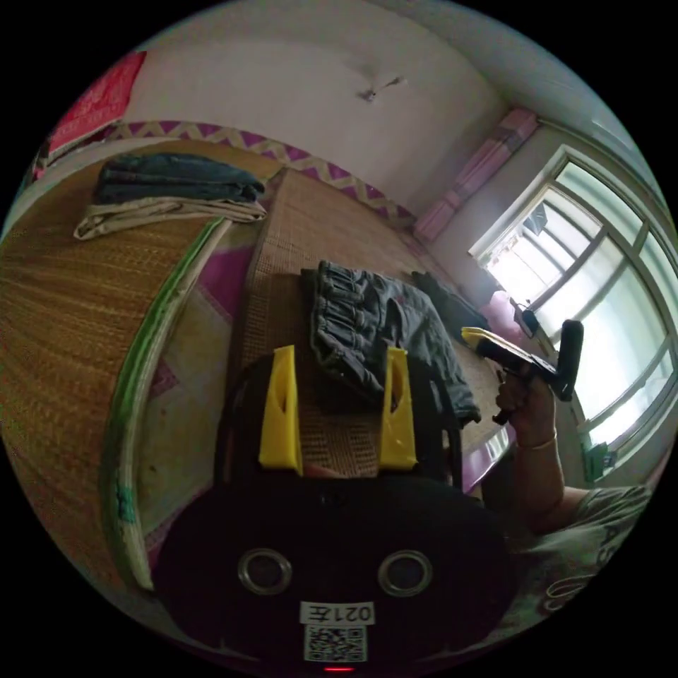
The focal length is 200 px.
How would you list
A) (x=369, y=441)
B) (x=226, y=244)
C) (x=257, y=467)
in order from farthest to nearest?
1. (x=226, y=244)
2. (x=369, y=441)
3. (x=257, y=467)

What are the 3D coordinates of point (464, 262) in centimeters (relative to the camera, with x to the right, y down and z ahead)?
(105.0, -71.2, 146.4)

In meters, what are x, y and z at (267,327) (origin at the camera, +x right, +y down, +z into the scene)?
(-0.101, -0.023, 0.255)

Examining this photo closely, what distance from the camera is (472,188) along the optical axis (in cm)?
123.8

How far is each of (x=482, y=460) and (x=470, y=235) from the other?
178.7 centimetres

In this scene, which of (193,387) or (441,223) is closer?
(193,387)

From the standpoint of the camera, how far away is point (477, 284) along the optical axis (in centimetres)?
139.4

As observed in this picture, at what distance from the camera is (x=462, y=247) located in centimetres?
145.9

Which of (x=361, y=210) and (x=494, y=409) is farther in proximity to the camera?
(x=361, y=210)

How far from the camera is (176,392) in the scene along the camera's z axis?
159mm

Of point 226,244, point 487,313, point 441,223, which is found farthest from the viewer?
point 441,223

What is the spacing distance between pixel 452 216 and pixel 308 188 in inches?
53.94

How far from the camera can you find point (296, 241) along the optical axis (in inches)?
17.22

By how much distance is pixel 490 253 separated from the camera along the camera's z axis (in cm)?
131.2

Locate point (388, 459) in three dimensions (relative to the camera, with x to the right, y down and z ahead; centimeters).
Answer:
(1.6, 4.0, 6.2)

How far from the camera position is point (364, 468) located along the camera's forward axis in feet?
0.696

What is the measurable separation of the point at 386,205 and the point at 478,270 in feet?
3.517

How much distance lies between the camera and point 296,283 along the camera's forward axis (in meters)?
0.342

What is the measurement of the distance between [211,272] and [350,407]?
0.295m

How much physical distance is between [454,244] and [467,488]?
186.8cm

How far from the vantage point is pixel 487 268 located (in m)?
1.380

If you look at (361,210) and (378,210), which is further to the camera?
(378,210)

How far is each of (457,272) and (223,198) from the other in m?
1.766
